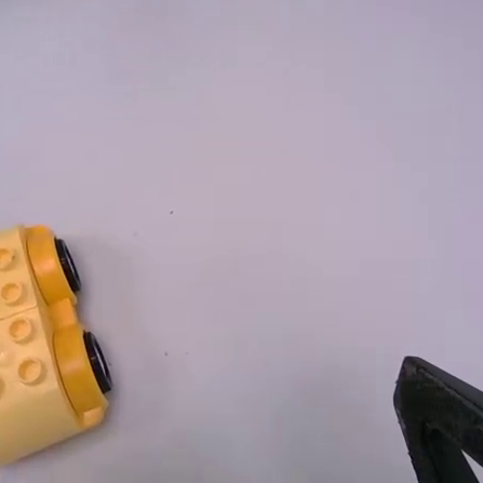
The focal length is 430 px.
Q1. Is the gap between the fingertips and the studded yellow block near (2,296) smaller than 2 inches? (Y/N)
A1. N

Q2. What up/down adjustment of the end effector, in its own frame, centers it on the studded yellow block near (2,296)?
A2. 0.9 inches down

